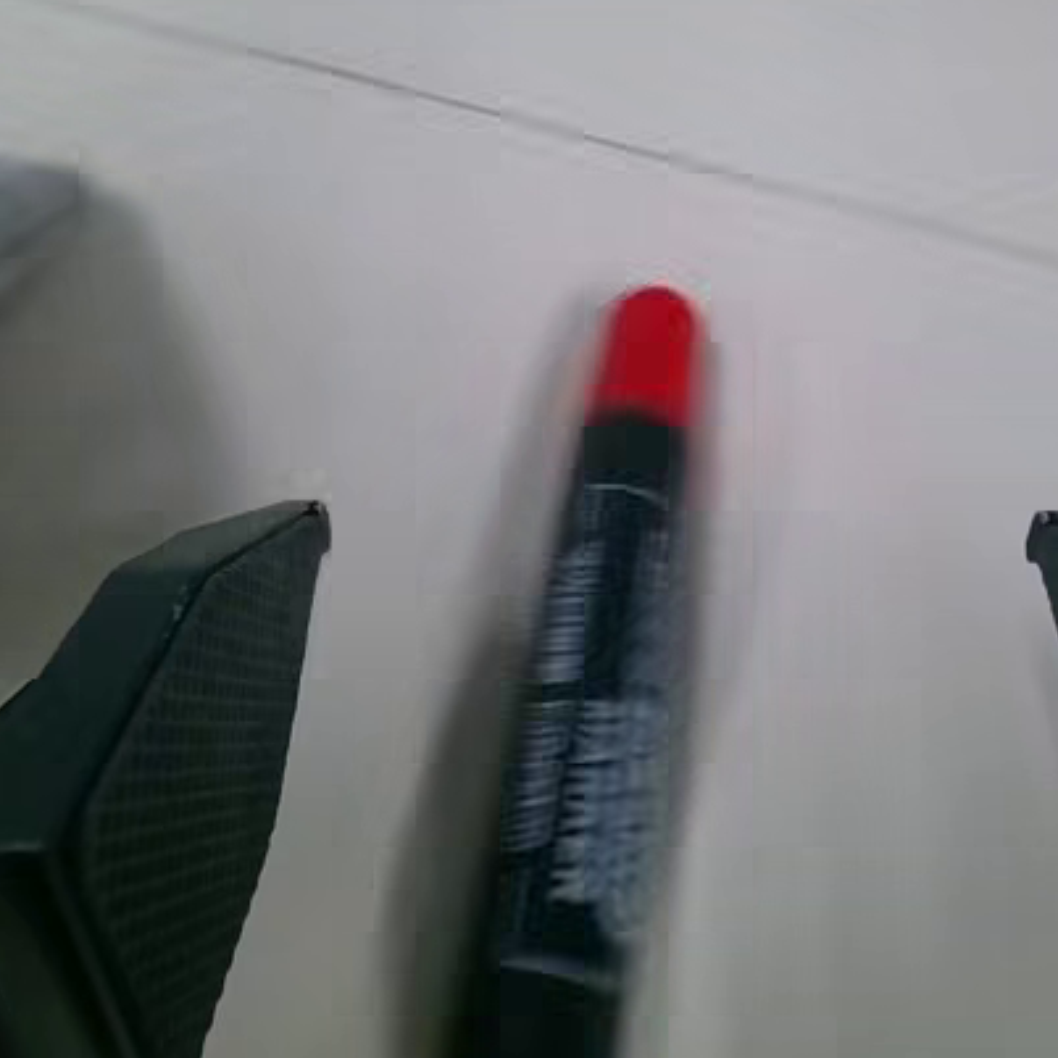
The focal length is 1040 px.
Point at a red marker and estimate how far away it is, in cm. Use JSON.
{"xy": [588, 790], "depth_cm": 11.3}
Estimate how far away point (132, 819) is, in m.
0.06
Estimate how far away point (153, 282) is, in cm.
16.9
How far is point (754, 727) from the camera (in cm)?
12.8
